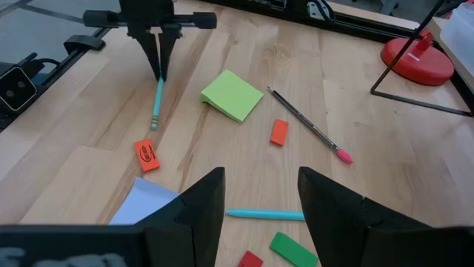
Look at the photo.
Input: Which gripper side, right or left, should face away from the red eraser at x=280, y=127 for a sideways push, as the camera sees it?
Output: left
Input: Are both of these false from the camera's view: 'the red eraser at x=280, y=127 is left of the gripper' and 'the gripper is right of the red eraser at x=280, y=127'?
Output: yes
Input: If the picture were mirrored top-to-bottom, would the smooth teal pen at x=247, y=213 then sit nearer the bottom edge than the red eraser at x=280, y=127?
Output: no
